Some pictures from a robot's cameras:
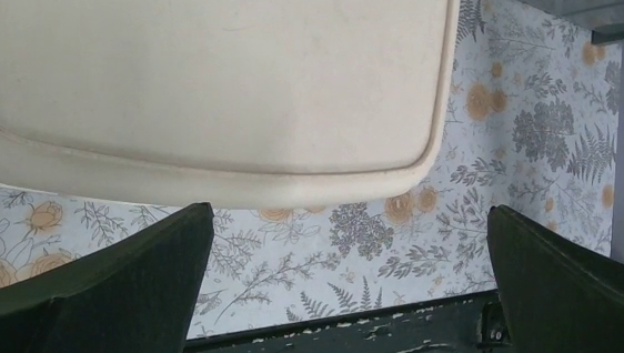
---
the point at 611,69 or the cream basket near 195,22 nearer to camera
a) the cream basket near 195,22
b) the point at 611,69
a)
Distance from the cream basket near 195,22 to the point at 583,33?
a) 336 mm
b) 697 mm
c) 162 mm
b)
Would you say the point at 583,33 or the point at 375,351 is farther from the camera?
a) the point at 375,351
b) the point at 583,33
b)
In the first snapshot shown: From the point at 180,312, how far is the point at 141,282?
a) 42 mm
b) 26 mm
b)
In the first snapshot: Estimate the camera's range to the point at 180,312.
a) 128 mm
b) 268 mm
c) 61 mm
a)
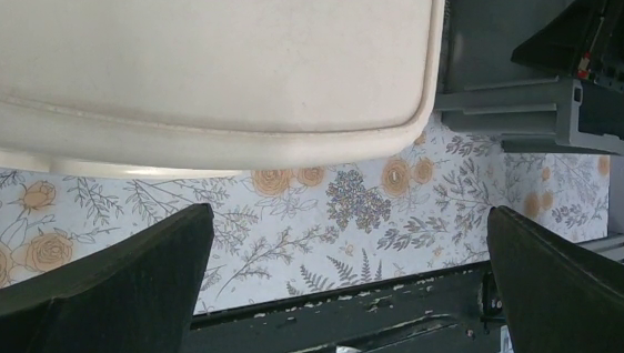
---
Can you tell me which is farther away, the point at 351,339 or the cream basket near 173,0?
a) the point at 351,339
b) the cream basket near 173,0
a)
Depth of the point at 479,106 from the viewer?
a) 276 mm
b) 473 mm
b)
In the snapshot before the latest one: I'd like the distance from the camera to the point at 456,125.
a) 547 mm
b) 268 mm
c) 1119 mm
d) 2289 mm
a)
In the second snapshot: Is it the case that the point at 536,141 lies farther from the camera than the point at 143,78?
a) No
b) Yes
b)
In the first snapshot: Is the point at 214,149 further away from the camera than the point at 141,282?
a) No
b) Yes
b)
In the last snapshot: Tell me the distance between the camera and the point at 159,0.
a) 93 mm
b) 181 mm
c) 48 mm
b)
